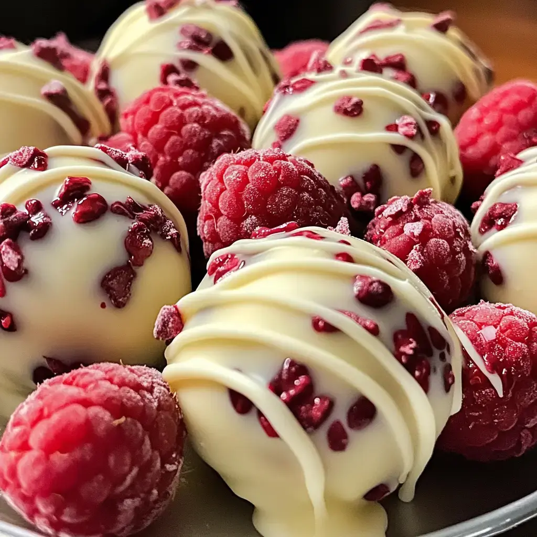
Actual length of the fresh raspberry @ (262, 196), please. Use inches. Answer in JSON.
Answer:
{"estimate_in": 0.8}
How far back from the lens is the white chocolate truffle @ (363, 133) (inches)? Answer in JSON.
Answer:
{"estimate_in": 6.8}
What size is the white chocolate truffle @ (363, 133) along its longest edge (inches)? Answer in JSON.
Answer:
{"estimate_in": 1.3}
